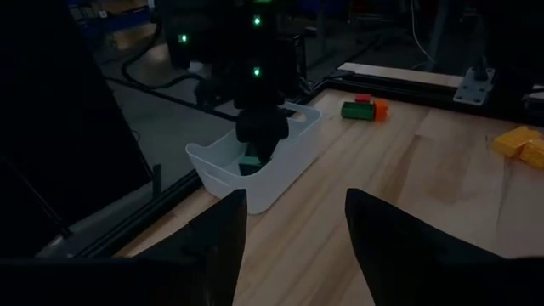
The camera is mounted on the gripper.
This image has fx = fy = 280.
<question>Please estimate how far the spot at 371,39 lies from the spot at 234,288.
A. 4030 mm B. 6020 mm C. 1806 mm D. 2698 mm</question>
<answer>A</answer>
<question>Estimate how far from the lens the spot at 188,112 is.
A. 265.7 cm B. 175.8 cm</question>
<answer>A</answer>
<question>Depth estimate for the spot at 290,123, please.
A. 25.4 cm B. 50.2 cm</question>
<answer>B</answer>
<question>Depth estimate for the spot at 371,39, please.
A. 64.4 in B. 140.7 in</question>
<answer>B</answer>
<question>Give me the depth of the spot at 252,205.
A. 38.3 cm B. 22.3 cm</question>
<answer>A</answer>
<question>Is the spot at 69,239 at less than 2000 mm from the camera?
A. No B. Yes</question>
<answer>B</answer>
